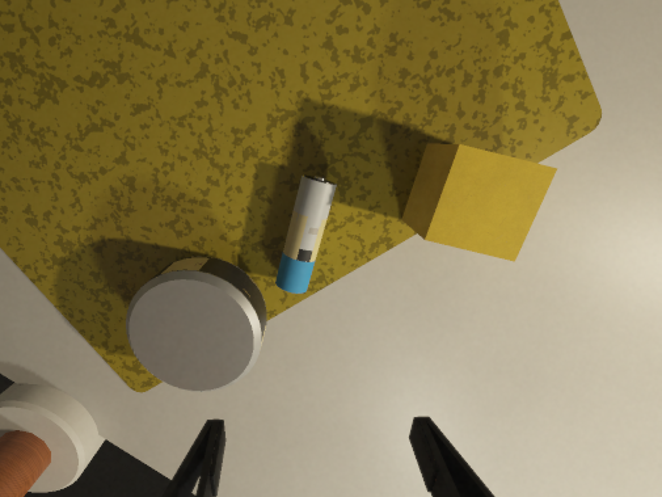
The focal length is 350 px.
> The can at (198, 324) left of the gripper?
yes
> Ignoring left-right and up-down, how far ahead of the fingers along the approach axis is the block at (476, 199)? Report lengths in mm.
93 millimetres
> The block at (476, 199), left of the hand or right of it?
right
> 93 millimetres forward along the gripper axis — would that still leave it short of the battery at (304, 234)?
yes
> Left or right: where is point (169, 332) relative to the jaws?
left
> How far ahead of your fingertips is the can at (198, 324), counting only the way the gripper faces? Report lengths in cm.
10.4 centimetres
